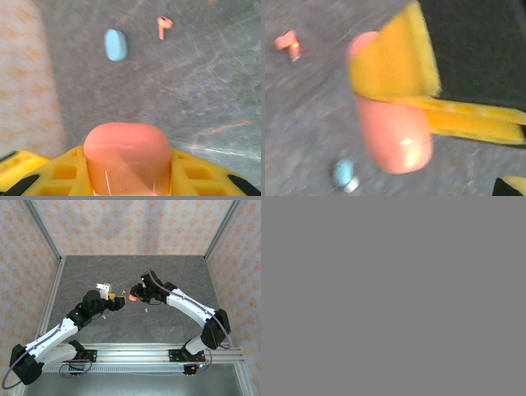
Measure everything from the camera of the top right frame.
Report the depth value at the light blue earbud at pixel (343,175).
[a] 61.0 cm [b] 19.7 cm [c] 34.7 cm [d] 11.2 cm
[c] 34.7 cm
The surface at (450,185) is how far from the camera?
[a] 75.5 cm [b] 43.0 cm [c] 132.5 cm
[b] 43.0 cm
So how far away from us is the surface at (457,36) in this picture?
[a] 13.0 cm [b] 30.4 cm [c] 46.5 cm [d] 19.8 cm
[a] 13.0 cm
For this image, is the camera closer to the surface at (365,184) or not, when compared with the surface at (390,93)?
[a] Yes [b] No
[b] No
How far does the surface at (427,28) lie from the point of view of this shot?
[a] 6.6 cm [b] 13.3 cm
[b] 13.3 cm
So how far away from us is the surface at (456,17) in this picture?
[a] 8.9 cm [b] 13.1 cm
[b] 13.1 cm
Could you estimate how far the surface at (297,31) is from the camera?
[a] 59.0 cm [b] 29.1 cm [c] 84.1 cm [d] 41.4 cm
[d] 41.4 cm
